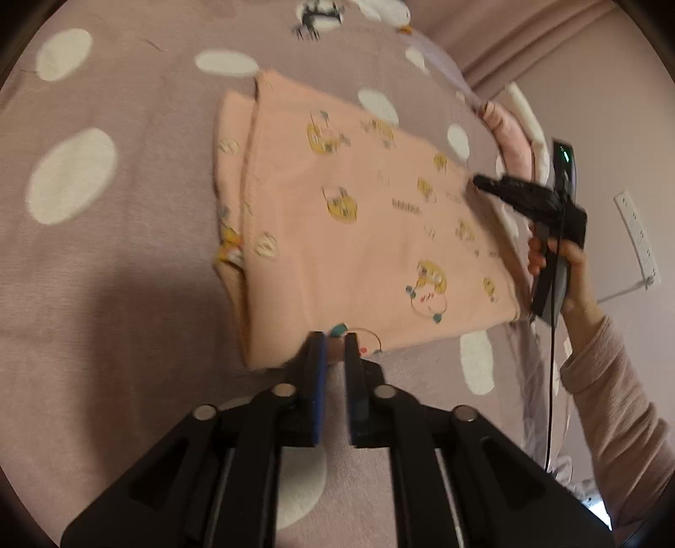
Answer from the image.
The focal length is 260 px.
1. What distance separates the surface at (245, 121) from the camera? Roughly is fine. Spell it out.
fourteen centimetres
2. I'd like the distance from the camera to the surface at (342, 122). Roughly is fine. Spell it out.
twenty-one centimetres
3. What distance separates the surface at (354, 469) from the camera? Roughly is fine. Spell it out.
ten centimetres
4. Is the surface at (214, 407) more distant from the camera than 10 centimetres? (yes/no)
no
5. At what distance from the camera does the surface at (413, 305) appear? Roughly is fine. Spell it out.
sixteen centimetres
6. What distance is the surface at (139, 407) from the camera at? Roughly is fine. Spell it out.
seven centimetres
